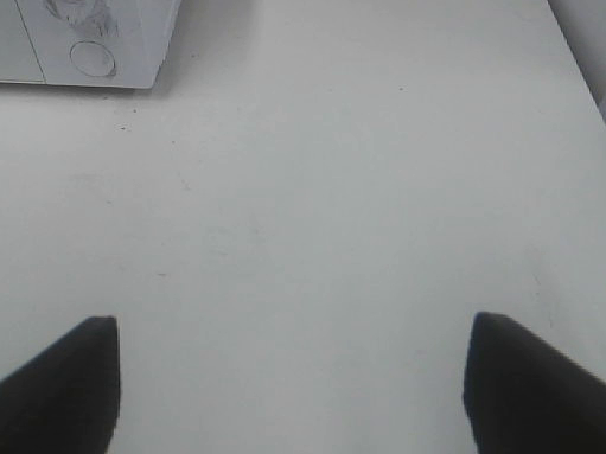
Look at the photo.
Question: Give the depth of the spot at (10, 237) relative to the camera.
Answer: about 0.424 meters

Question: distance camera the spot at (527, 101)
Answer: about 0.539 meters

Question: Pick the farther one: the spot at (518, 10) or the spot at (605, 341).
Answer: the spot at (518, 10)

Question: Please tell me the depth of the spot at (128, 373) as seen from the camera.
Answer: about 0.364 meters

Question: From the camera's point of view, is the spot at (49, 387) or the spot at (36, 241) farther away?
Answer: the spot at (36, 241)

